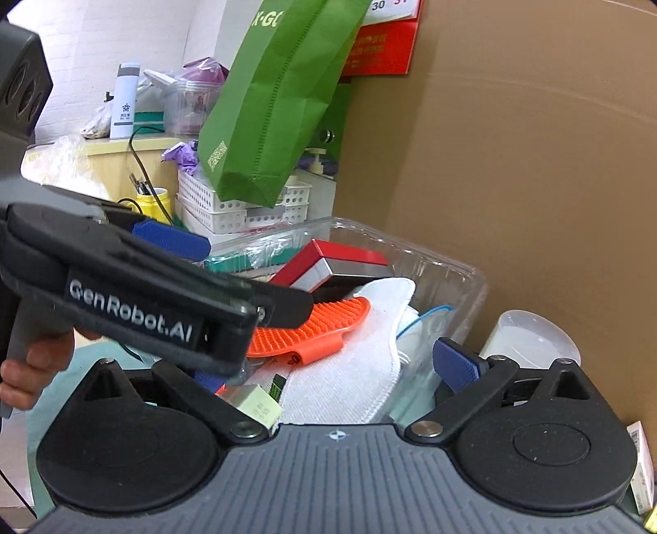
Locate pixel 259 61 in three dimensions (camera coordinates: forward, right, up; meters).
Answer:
(0.301, -0.094, 0.244)

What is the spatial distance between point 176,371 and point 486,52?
0.400m

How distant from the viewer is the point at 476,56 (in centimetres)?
27.4

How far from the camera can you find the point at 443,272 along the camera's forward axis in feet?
1.128

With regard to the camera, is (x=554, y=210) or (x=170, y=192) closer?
(x=554, y=210)

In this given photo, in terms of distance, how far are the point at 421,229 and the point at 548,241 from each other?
6.72 inches

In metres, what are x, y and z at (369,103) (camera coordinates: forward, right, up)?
(0.414, 0.047, 0.243)

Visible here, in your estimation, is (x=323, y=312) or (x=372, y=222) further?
(x=372, y=222)

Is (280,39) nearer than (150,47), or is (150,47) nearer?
(280,39)

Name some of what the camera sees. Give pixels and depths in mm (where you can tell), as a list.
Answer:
- small olive-green box (256,405)
- yellow mug (154,203): 516 mm

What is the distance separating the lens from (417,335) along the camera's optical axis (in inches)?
10.48

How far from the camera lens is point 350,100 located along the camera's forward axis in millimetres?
441

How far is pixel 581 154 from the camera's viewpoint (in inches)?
8.53

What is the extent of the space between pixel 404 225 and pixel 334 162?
0.670 feet

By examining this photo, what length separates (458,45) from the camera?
0.285 metres

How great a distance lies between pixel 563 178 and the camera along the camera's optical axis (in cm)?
23.9

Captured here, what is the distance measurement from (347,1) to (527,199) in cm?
33.2

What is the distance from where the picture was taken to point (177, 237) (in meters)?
0.179
